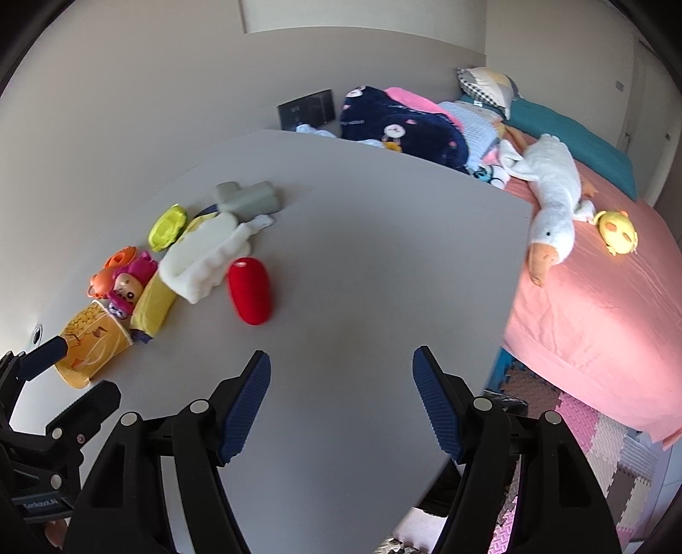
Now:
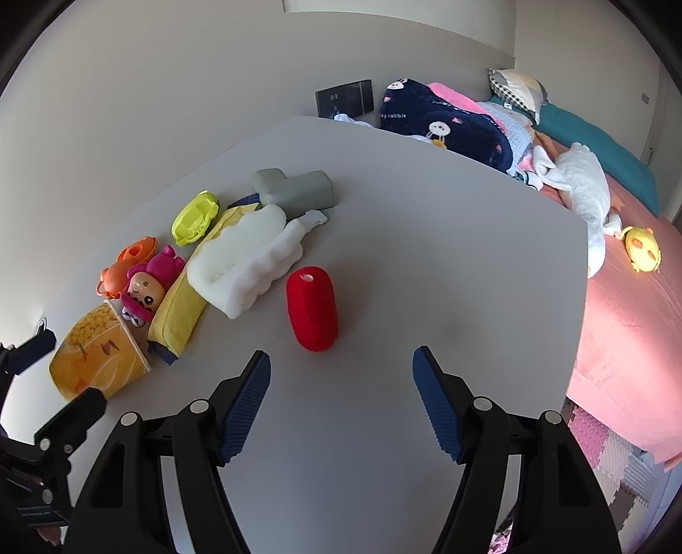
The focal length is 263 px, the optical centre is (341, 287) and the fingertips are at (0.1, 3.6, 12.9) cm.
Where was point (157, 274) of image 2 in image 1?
[137, 274]
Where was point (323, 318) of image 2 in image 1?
[254, 296]
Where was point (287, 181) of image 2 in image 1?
[239, 192]
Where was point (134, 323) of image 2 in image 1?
[119, 315]
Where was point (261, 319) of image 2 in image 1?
[216, 303]
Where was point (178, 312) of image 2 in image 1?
[153, 303]
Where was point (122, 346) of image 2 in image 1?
[109, 328]
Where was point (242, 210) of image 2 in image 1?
[203, 218]
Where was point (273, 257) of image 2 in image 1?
[222, 253]
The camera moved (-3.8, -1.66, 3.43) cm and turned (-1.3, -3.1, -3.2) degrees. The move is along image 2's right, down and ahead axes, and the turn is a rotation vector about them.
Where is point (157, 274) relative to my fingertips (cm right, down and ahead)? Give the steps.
Match in image 1: (137, 274)
Lens distortion: too large to triangulate
Depth ≈ 16.1 cm
Right of the camera ≈ -13.8 cm
Down from the camera ≈ -1.0 cm
From the fingertips = (right, down, depth) - fingertips = (-13.8, -1.0, 16.1) - (0.1, 3.6, 12.9) = (-13.9, -4.6, 3.2) cm
Would closing now pinch that exact spot? no
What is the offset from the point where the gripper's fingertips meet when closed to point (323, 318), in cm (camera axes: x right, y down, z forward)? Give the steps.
Match in image 1: (254, 296)
Lens distortion: small
With the camera's turn undone = (254, 296) rotated by (1.3, 3.1, 3.2) degrees = (269, 286)
Parallax in x = 269 - 323 = -54 px
Pixels from centre = 269 - 341 = -72 px
Depth = (focal length × move right - pixels from centre × move ahead) / parallax = (263 × (-3.8) - (-72) × 3.43) / (-54) = (-999.4 - (-246.96)) / (-54) = -752.44 / (-54) = 13.9 cm
Right of the camera = (x - centre x) × depth / focal length = (323 - 341) × 13.9 / 263 = -1.0 cm
Down from the camera = (y - centre y) × depth / focal length = (318 - 287) × 13.9 / 263 = 1.6 cm
From the fingertips = (right, down, depth) - fingertips = (-1.0, 1.6, 13.9) - (0.1, 3.6, 12.9) = (-1.1, -2.0, 1.0) cm
Would closing now pinch that exact spot? maybe
